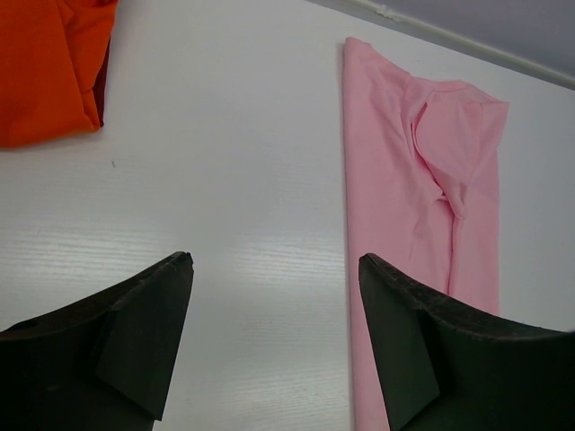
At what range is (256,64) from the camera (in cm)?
39.4

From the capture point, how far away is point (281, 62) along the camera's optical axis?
0.406 metres

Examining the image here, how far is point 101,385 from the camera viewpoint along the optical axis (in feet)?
0.257

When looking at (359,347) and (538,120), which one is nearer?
(359,347)

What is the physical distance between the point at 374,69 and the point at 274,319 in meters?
0.331

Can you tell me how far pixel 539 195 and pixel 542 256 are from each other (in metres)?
0.094

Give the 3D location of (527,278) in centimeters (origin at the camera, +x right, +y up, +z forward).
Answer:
(33.9, -8.3, 49.6)

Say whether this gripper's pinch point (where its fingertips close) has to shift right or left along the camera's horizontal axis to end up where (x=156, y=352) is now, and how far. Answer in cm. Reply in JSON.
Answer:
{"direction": "left", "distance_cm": 3.6}

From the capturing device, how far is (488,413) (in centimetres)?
6.0

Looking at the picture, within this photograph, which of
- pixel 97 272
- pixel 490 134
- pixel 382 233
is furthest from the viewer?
pixel 490 134

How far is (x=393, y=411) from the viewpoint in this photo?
104 mm

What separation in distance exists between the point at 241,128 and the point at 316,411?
304 millimetres

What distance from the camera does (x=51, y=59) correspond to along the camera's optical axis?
277 millimetres

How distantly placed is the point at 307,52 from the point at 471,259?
33.6cm

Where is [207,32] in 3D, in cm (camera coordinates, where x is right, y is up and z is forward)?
(-8.9, 20.4, 37.8)

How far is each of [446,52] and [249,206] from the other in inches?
15.18

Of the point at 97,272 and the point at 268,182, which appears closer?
the point at 97,272

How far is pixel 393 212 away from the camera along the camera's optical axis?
0.425 metres

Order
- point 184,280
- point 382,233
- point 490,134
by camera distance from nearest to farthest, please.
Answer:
1. point 184,280
2. point 382,233
3. point 490,134

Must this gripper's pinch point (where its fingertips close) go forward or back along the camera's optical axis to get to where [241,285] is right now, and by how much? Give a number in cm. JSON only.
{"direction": "forward", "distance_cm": 20.0}

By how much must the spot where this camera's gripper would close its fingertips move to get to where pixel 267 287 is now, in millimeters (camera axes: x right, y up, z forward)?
(-17, -52, 209)

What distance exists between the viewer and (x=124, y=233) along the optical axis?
31.8cm

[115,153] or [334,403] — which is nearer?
[115,153]

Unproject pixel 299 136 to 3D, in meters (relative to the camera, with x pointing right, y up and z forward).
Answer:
(0.011, 0.096, 0.399)

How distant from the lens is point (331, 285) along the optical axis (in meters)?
0.384

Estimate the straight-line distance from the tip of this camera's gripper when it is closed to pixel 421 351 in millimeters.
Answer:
79

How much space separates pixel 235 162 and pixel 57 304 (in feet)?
0.673
